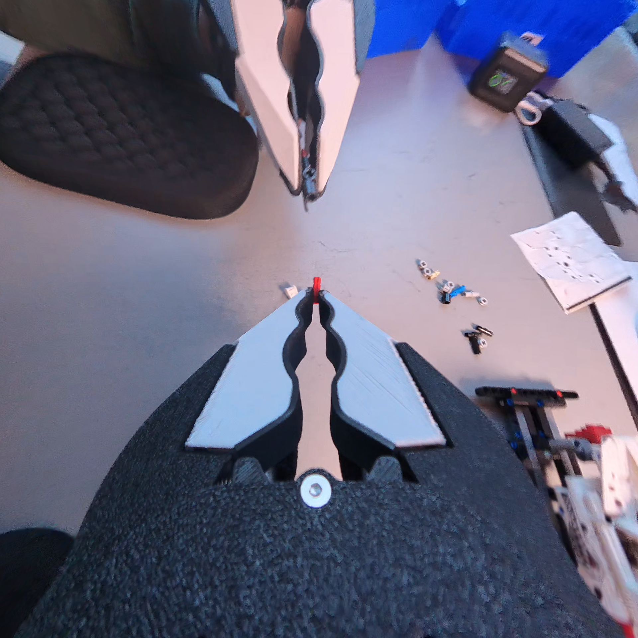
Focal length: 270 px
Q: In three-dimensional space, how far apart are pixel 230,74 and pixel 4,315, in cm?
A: about 20.0 cm
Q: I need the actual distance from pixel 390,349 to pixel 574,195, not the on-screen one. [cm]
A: about 47.6 cm
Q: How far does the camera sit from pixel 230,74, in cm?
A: about 15.4 cm
